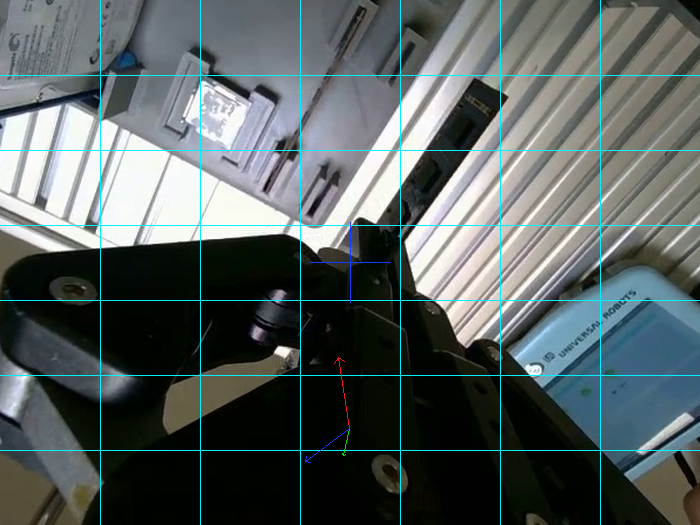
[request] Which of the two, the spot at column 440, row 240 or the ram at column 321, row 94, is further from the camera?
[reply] the spot at column 440, row 240
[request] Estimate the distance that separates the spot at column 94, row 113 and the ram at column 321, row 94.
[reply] 14.4 centimetres
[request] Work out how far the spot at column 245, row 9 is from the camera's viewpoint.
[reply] 29.2 centimetres
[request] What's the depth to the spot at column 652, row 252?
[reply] 38.1 centimetres
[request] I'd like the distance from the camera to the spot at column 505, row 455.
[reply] 7.2 centimetres
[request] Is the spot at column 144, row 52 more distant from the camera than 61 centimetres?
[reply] no
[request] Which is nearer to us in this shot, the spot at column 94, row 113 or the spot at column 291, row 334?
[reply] the spot at column 291, row 334
